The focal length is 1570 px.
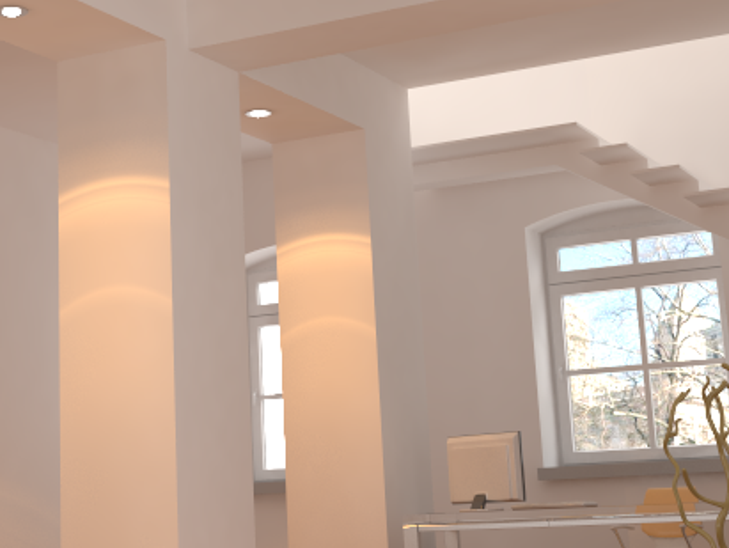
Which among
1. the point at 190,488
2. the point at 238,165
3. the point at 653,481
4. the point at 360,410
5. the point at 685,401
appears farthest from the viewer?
the point at 685,401

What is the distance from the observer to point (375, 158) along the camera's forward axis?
947 centimetres

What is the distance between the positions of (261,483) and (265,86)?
4060mm

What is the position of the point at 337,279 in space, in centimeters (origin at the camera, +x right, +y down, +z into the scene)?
(-16, 3, 934)

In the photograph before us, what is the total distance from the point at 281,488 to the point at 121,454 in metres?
4.28

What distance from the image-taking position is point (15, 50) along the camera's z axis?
28.7ft

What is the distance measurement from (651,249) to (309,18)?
238 inches

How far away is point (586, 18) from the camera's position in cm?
875

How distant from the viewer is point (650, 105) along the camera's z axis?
10636 millimetres

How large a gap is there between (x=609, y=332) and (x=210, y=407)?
5.99 m

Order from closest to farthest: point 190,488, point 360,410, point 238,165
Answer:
1. point 190,488
2. point 238,165
3. point 360,410

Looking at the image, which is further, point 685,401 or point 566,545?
point 685,401

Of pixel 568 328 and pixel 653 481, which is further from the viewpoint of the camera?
pixel 568 328

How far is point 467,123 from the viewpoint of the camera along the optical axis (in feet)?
36.7

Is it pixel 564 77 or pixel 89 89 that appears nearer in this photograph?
pixel 89 89

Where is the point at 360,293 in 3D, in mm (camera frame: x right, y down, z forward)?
(-24, 110, 9265)

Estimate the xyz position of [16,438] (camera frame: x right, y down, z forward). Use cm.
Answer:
(-227, 107, 1031)

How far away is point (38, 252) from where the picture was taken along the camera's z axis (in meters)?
10.7

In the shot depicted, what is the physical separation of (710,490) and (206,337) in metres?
4.16

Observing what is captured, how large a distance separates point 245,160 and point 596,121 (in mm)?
2724

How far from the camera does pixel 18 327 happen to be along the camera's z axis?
10.4 metres

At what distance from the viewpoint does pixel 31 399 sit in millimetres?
10485

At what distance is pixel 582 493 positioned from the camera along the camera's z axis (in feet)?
34.6
